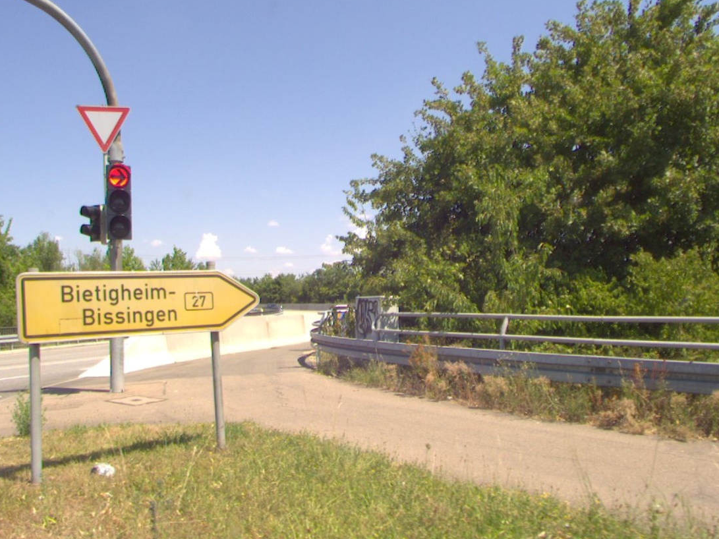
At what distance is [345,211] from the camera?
65.5 ft

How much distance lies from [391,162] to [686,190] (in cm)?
528

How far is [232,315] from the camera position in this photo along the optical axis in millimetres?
5682

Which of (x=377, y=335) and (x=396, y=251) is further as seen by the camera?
(x=396, y=251)

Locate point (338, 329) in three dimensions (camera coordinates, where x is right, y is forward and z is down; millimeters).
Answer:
(-470, 14095, 1260)

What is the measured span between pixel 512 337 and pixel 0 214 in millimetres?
33548

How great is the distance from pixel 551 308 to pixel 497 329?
0.93 meters

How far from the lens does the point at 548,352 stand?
837 cm

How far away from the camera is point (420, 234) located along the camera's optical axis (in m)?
12.6

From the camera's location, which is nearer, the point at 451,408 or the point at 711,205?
the point at 451,408

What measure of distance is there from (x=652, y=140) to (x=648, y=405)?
4.36 m

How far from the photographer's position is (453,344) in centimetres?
1032

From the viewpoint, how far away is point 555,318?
912 cm

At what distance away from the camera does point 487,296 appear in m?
10.2

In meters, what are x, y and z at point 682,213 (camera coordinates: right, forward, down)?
(4.41, 9.11, -0.73)

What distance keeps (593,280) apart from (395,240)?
3.96 metres

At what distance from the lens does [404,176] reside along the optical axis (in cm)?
1245

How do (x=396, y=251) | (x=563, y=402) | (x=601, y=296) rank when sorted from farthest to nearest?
(x=396, y=251) > (x=601, y=296) > (x=563, y=402)

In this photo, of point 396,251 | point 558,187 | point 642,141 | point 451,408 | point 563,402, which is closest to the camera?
point 563,402

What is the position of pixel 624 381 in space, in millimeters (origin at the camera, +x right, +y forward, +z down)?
(2797, 6944, 1145)

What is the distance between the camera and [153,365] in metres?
14.7

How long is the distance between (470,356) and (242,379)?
427 cm

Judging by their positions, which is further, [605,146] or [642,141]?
[605,146]
